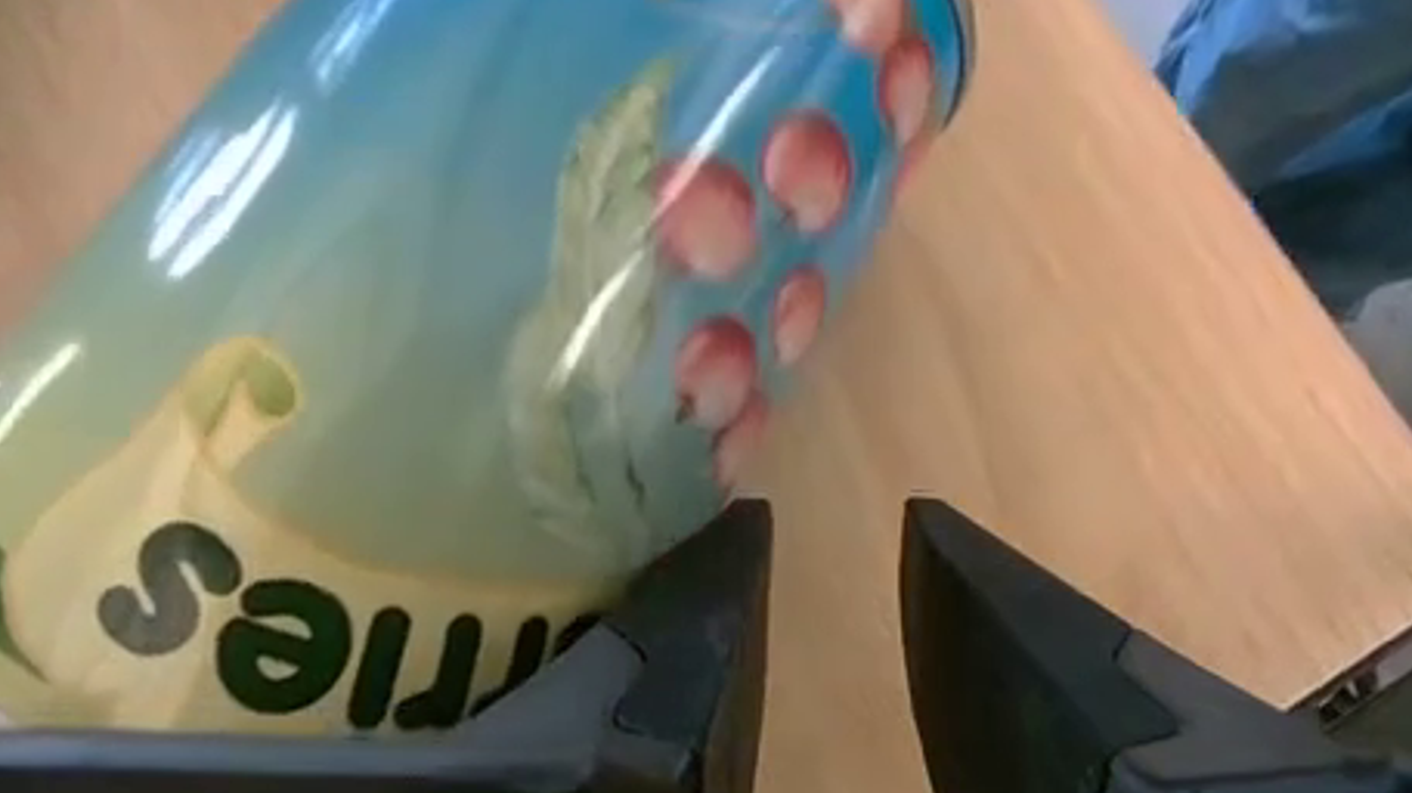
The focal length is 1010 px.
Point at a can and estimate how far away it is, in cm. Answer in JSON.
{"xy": [370, 401], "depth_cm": 7.7}
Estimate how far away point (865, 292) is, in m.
0.147
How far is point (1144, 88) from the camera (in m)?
0.156
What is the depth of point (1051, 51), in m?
0.158
